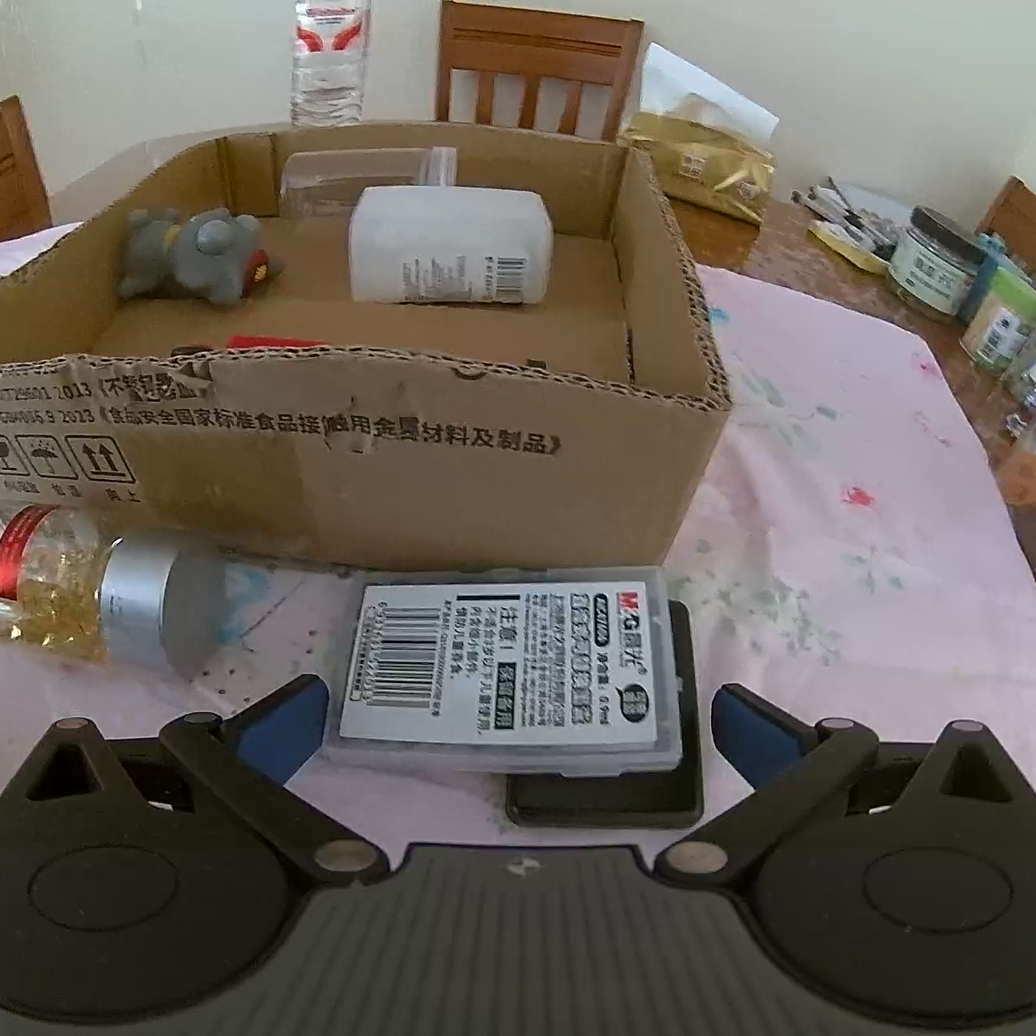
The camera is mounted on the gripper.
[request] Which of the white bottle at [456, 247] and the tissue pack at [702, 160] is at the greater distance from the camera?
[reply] The tissue pack, I'd say.
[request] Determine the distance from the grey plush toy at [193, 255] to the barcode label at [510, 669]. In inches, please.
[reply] Close to 8.5 in.
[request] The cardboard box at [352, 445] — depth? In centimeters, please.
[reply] 13.2 cm or so.
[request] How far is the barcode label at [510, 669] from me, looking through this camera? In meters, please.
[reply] Close to 0.144 m.
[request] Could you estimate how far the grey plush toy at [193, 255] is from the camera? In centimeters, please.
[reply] Approximately 20.4 cm.
